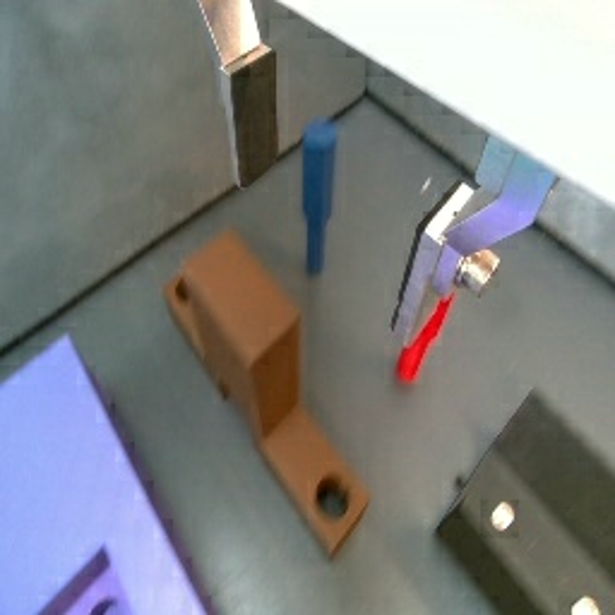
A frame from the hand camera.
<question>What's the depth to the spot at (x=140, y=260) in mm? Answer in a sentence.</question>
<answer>It's roughly 326mm from the lens.</answer>
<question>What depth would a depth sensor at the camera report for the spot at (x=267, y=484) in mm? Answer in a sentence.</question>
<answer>It's 242mm away.</answer>
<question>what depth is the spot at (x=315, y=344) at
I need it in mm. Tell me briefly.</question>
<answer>Approximately 289mm.</answer>
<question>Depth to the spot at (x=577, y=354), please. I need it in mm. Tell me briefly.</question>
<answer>Depth: 287mm.</answer>
